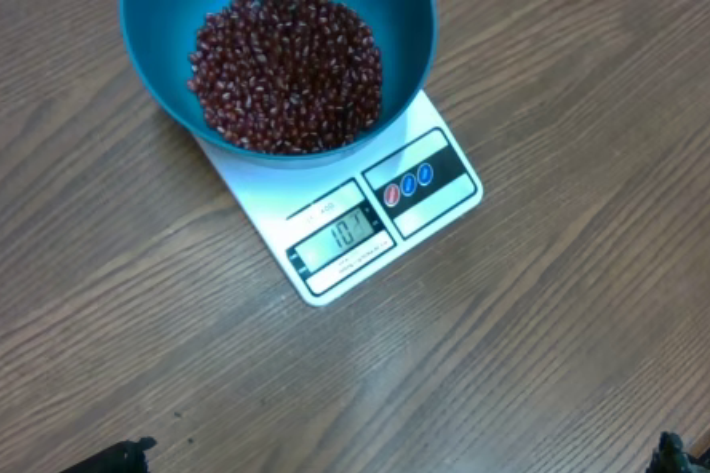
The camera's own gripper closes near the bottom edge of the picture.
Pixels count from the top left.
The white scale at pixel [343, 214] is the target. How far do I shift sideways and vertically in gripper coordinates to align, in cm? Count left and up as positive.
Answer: 4.3, -3.9
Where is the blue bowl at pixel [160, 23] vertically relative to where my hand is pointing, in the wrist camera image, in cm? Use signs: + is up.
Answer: 7.9
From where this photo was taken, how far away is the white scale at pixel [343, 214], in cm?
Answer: 35.6
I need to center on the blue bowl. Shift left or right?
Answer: left
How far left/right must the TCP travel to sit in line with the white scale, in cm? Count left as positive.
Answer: 4.3
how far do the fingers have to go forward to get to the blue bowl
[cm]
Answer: 26.1
